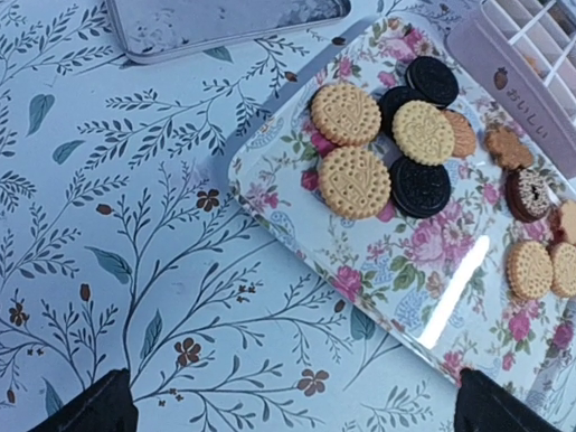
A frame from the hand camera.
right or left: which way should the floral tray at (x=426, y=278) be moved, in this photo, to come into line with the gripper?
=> Left
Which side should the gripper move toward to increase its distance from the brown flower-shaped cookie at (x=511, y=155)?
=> Left
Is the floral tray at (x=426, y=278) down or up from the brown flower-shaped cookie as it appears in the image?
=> Down
